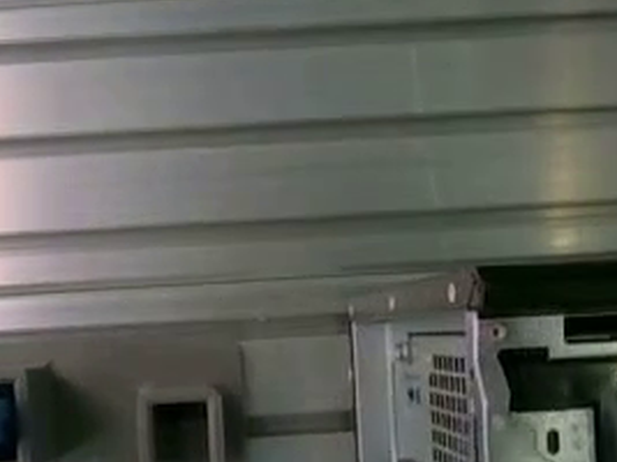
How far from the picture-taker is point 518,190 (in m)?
0.39

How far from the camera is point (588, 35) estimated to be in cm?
40.2

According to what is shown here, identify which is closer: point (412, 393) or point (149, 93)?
point (412, 393)

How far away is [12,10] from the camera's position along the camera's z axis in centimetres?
37.2

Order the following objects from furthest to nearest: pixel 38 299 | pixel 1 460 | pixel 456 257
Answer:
pixel 456 257 → pixel 38 299 → pixel 1 460

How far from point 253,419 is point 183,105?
0.429 ft

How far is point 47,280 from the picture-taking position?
36.2cm

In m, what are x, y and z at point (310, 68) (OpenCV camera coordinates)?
(0.000, -0.066, 0.386)

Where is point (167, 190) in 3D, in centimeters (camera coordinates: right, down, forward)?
(-5.8, -1.6, 37.2)

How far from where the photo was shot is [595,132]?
398mm

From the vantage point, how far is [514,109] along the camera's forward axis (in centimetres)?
39.5

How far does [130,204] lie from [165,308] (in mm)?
45

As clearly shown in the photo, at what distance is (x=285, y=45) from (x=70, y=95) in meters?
0.09

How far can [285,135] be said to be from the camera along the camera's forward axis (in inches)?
15.01

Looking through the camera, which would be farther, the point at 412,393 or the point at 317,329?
the point at 317,329

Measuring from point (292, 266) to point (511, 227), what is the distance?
9.1cm

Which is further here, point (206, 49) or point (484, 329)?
point (206, 49)

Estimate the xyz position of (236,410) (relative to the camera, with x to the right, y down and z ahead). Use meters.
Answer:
(-0.029, 0.071, 0.361)

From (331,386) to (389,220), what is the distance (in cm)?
7.2

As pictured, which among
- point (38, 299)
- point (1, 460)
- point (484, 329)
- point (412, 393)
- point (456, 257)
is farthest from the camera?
point (456, 257)

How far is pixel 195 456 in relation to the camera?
0.34 meters

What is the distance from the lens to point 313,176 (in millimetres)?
381

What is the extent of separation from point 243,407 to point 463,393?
0.384ft
